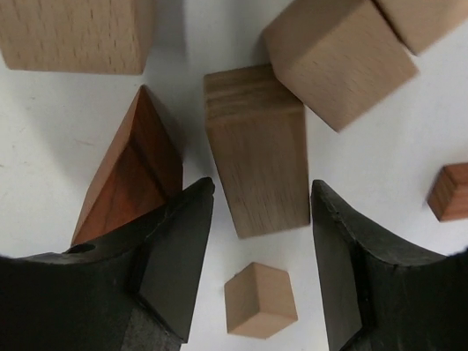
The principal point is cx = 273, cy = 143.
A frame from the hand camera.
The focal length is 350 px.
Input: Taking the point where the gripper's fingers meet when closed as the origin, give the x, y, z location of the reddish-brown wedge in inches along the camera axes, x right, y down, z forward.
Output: (-1.5, -0.4, -1.7)
